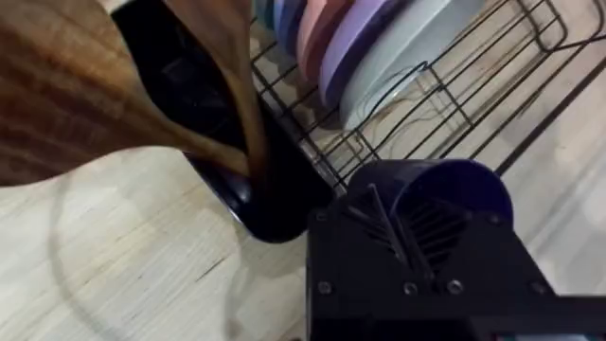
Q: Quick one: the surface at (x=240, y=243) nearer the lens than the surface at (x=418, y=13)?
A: no
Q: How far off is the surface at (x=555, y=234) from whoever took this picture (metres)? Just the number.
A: 0.419
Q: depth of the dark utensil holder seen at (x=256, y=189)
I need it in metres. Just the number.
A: 0.242
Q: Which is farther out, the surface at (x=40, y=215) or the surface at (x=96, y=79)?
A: surface at (x=40, y=215)
